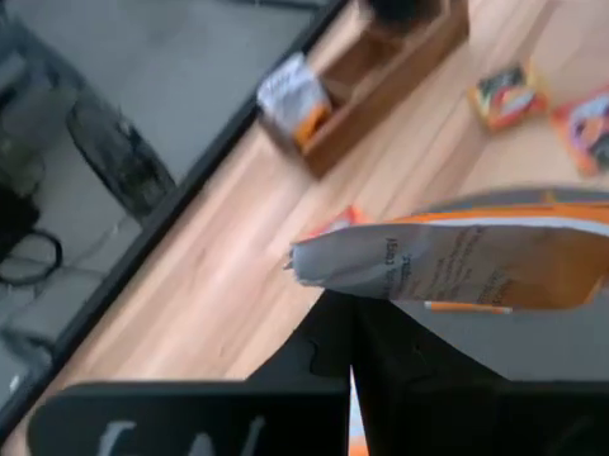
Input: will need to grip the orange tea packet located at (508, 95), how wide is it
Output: Around 0.062 m across.
